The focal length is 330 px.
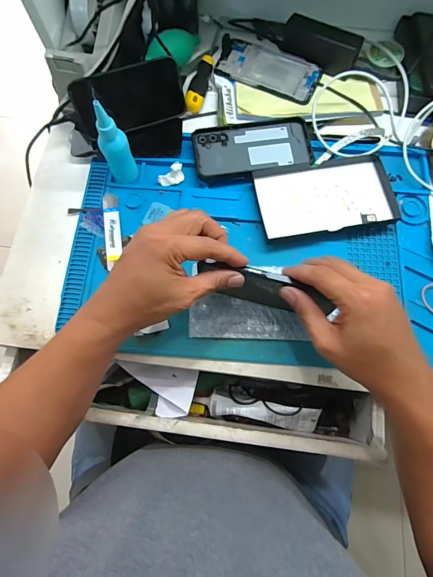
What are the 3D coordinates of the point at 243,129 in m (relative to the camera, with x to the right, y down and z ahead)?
(0.039, -0.229, 0.470)

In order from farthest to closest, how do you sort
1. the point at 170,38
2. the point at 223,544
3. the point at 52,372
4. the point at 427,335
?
the point at 170,38, the point at 427,335, the point at 52,372, the point at 223,544

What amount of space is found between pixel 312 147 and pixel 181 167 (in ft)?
0.62

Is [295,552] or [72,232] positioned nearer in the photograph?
[295,552]

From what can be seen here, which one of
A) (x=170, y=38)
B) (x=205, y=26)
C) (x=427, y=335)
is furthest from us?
(x=205, y=26)

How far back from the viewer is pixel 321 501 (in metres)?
0.49

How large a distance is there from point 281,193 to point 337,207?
0.08 m

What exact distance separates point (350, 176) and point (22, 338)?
0.48 meters

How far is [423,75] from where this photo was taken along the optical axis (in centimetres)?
47.7

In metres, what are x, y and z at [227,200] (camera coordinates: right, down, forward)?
(0.015, -0.122, 0.450)

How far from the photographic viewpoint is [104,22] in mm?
452

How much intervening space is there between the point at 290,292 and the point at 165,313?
0.13m

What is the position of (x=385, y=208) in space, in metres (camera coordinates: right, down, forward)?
(0.226, -0.107, 0.436)

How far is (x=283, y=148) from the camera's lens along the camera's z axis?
461 mm

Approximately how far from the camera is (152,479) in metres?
0.34

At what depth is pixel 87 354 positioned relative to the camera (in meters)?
0.30

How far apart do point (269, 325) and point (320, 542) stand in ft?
0.69

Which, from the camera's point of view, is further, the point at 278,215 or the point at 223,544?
the point at 278,215

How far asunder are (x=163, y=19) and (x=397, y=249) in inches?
19.06

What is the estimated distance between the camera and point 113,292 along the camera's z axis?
0.965ft

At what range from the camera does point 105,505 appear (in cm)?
30.6

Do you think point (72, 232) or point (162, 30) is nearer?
point (72, 232)

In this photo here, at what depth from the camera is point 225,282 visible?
1.085ft
